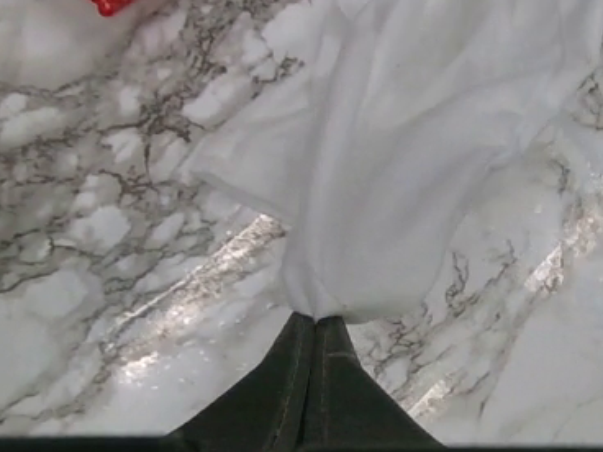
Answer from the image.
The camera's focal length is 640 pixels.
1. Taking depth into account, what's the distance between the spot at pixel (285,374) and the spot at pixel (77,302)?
~273 millimeters
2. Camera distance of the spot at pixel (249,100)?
~353 millimeters
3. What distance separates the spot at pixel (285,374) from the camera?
~103 millimeters
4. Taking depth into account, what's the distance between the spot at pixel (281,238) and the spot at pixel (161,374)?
~97 millimeters
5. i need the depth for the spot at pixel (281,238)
~351 millimeters
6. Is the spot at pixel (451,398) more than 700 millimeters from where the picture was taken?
no
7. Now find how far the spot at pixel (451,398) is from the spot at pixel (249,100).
~198 millimeters
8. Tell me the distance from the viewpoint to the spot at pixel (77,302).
~350 millimeters
